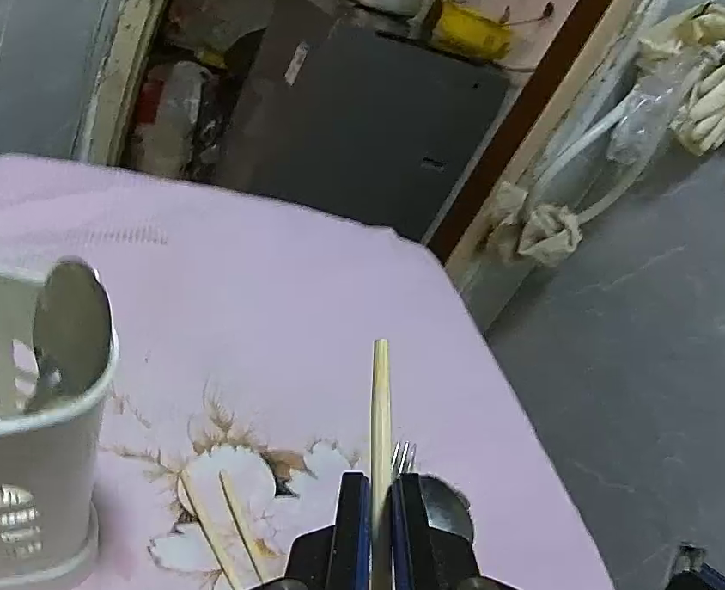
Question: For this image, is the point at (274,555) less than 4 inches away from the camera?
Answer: no

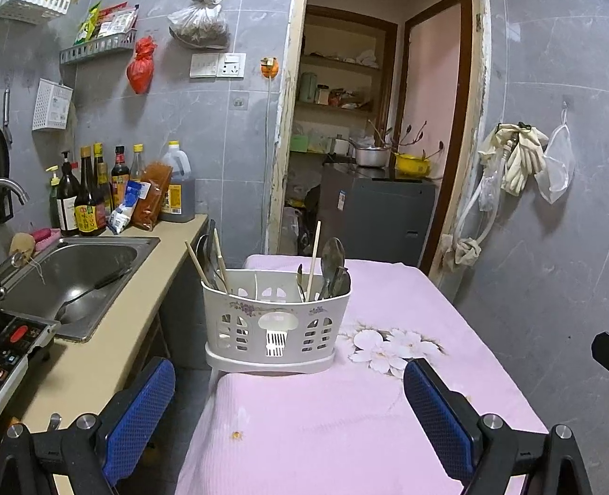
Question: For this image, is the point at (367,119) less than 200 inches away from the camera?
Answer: yes

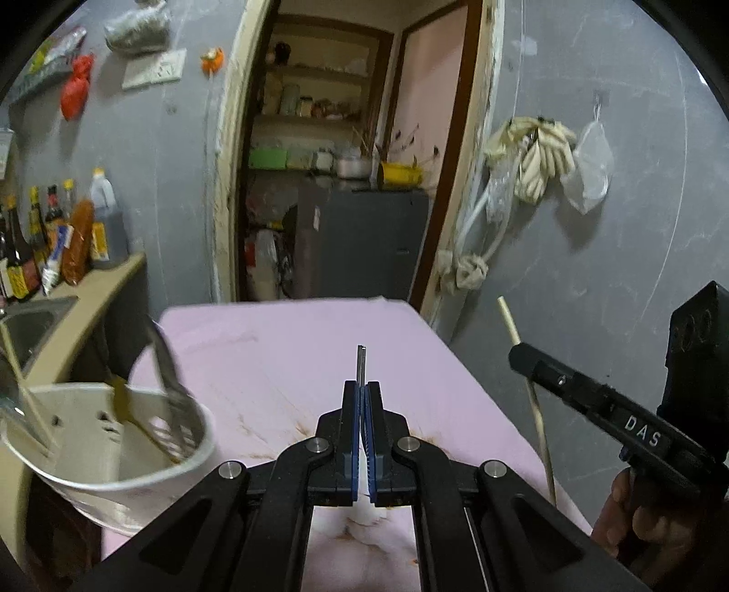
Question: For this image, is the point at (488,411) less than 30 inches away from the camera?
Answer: yes

